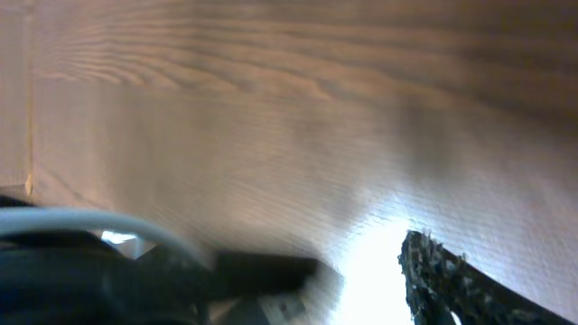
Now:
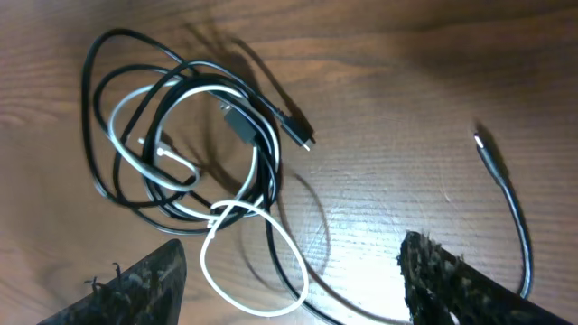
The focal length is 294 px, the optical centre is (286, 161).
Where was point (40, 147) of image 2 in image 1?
[153, 114]
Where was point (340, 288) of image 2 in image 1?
out of view
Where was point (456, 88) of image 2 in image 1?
out of view
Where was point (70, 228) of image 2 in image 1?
[167, 211]
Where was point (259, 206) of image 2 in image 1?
hidden
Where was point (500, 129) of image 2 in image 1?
out of view
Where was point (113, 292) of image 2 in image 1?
on the gripper
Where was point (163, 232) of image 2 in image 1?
hidden
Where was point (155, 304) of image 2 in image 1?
on the gripper
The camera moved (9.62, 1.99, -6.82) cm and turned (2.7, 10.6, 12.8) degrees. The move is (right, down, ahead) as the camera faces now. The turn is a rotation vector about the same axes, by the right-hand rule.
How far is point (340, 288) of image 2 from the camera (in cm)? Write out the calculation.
Match in image 1: out of view, so can't triangulate
Depth ≈ 21.2 cm
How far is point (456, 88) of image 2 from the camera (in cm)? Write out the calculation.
Match in image 1: out of view, so can't triangulate
Depth ≈ 16.7 cm
